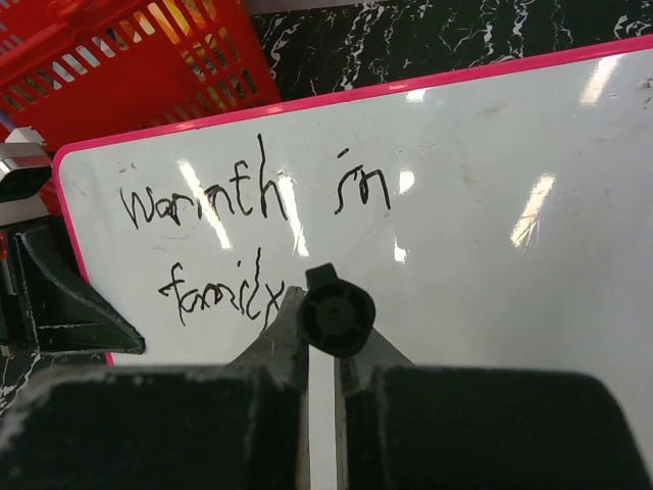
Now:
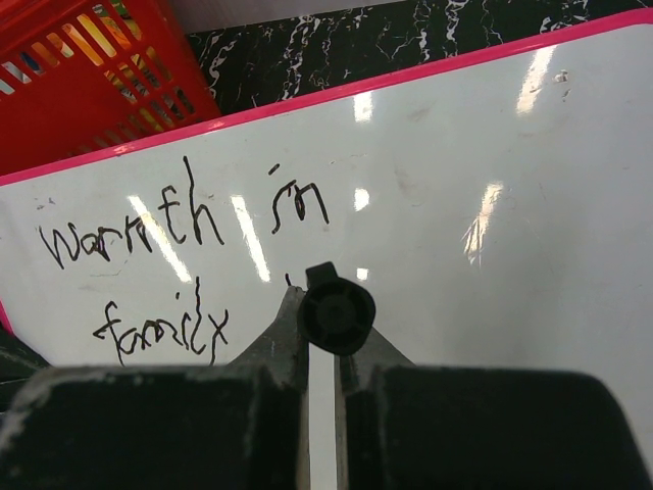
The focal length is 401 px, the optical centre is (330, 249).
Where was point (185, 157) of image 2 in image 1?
[259, 135]
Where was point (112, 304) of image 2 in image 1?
[178, 265]
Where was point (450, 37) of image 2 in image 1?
[517, 31]
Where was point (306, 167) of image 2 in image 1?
[374, 154]
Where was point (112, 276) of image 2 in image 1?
[181, 239]
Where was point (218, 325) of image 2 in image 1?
[274, 294]
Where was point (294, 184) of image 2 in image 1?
[361, 169]
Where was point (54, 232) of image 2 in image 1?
[133, 194]
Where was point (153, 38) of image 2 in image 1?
[226, 19]
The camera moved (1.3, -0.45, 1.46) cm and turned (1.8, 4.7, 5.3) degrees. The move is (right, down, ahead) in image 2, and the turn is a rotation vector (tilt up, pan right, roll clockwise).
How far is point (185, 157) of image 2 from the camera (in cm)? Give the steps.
Match in image 1: (259, 135)
Lens distortion: small
With the camera's turn undone = (259, 135) rotated by (-1.8, -4.7, -5.3) degrees = (215, 155)
Parallax in x = 215 - 185 = 30 px
Pixels from centre = 215 - 330 = -115 px
Depth = (focal length × move right - pixels from centre × move ahead) / parallax = (401 × 1.3 - (-115) × 1.46) / 30 = (521.3 - (-167.9)) / 30 = 689.2 / 30 = 23.0 cm
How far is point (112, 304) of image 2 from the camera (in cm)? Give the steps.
Match in image 1: (178, 265)
Lens distortion: small
With the camera's turn undone = (178, 265) rotated by (-1.8, -4.7, -5.3) degrees = (142, 294)
Parallax in x = 142 - 112 = 30 px
Pixels from centre = 142 - 330 = -188 px
Depth = (focal length × move right - pixels from centre × move ahead) / parallax = (401 × 1.3 - (-188) × 1.46) / 30 = (521.3 - (-274.48)) / 30 = 795.78 / 30 = 26.5 cm
